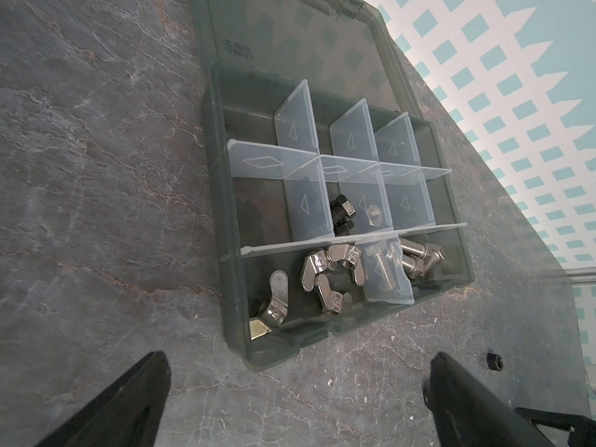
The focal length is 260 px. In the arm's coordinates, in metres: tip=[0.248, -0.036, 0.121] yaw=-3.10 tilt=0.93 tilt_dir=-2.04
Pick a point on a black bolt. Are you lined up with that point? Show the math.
Black bolt: at (494, 358)
Where the gripper would land if lowered straight down: (202, 340)
Offset right in the image: about 0.414 m
Offset up in the image: about -0.046 m
Image right, in the arm's axes = (cos(yaw), sin(yaw)) = (cos(-3.10), sin(-3.10)) = (-0.999, -0.042)
Image up, in the arm's axes = (-sin(yaw), cos(yaw)) = (0.042, -0.999)
Move = offset right * image right + offset up * image up = 0.414 * (-0.999, -0.042) + (-0.046) * (0.042, -0.999) = (-0.416, 0.029) m
New position = tip + move = (0.248, -0.036) + (-0.416, 0.029) = (-0.168, -0.007) m
Length of the move = sqrt((-0.416)^2 + 0.029^2) = 0.417 m
Lined up (within 0.02 m)? 0.417 >= 0.02, so no
